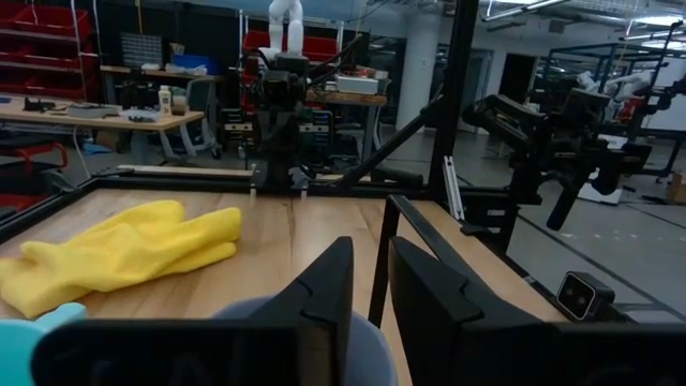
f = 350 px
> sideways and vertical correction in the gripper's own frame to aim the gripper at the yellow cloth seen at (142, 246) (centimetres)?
left: 25.1cm, down: 13.8cm
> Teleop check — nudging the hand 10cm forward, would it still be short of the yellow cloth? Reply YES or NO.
YES
